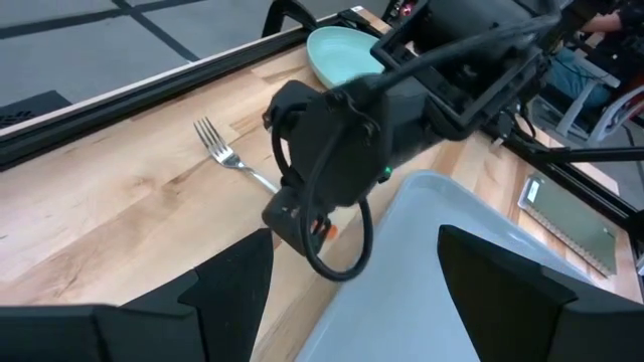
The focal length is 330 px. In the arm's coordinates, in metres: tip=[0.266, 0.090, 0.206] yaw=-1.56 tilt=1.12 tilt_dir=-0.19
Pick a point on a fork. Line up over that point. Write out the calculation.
Fork: at (233, 156)
Spot straight below the gripper: below the picture
Gap right in the picture ≈ -0.047 m
Gap up in the picture ≈ 0.231 m
Picture right, in the arm's axes = (cos(yaw), sin(yaw)) = (cos(-1.56), sin(-1.56)) = (0.011, -1.000)
Picture up, in the arm's axes = (-sin(yaw), cos(yaw)) = (1.000, 0.011)
Move = gap right × picture right + gap up × picture up = -0.047 × (0.011, -1.000) + 0.231 × (1.000, 0.011) = (0.230, 0.050) m
New position = tip + move = (0.266, 0.090) + (0.230, 0.050) = (0.496, 0.140) m
Length of the move = √(0.230² + 0.050²) = 0.235 m
Lined up already (within 0.02 m)? 0.235 ≥ 0.02, so no
